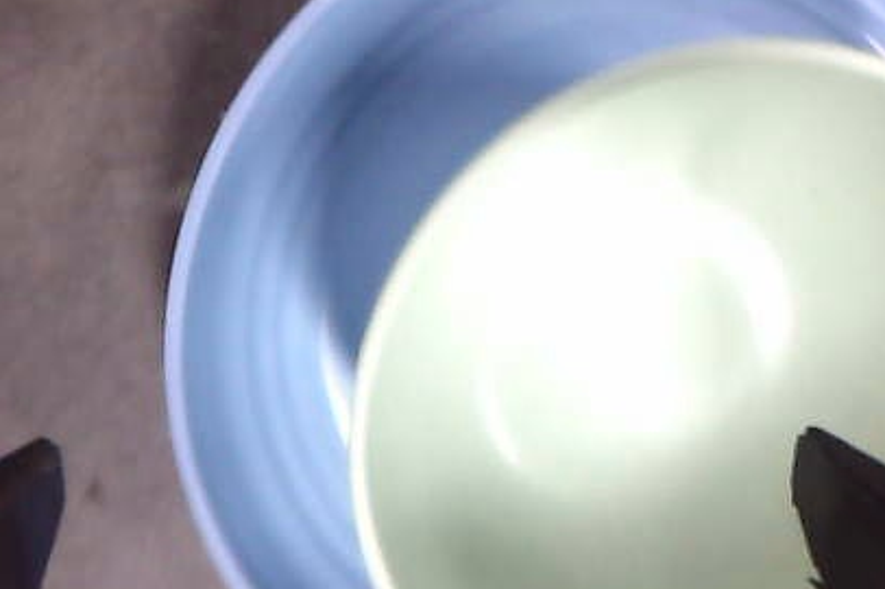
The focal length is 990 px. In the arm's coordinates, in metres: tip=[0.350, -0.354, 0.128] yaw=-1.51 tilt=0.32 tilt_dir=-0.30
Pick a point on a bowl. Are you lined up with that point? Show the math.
Bowl: at (713, 398)
Going straight down, the gripper lands at: (406, 377)
Offset right in the image ≈ 0.073 m
Offset up in the image ≈ -0.016 m
Image right, in the arm's axes = (cos(yaw), sin(yaw)) = (cos(-1.51), sin(-1.51)) = (0.061, -0.998)
Image up, in the arm's axes = (-sin(yaw), cos(yaw)) = (0.998, 0.061)
Move = offset right × image right + offset up × image up = 0.073 × (0.061, -0.998) + (-0.016) × (0.998, 0.061) = (-0.012, -0.074) m
Target = tip + move = (0.350, -0.354) + (-0.012, -0.074) = (0.338, -0.428) m
Length of the move = √((-0.012)² + (-0.074)²) = 0.075 m
Lined up (within 0.02 m)? 0.075 ≥ 0.02, so no
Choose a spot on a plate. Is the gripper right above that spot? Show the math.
Plate: at (286, 267)
Going straight down, the gripper lands at: (406, 377)
Offset right in the image ≈ -0.022 m
Offset up in the image ≈ 0.015 m
Image right, in the arm's axes = (cos(yaw), sin(yaw)) = (cos(-1.51), sin(-1.51)) = (0.061, -0.998)
Image up, in the arm's axes = (-sin(yaw), cos(yaw)) = (0.998, 0.061)
Move = offset right × image right + offset up × image up = -0.022 × (0.061, -0.998) + 0.015 × (0.998, 0.061) = (0.014, 0.023) m
Target = tip + move = (0.350, -0.354) + (0.014, 0.023) = (0.364, -0.331) m
Length of the move = √(0.014² + 0.023²) = 0.027 m
Lined up (within 0.02 m)? 0.027 ≥ 0.02, so no
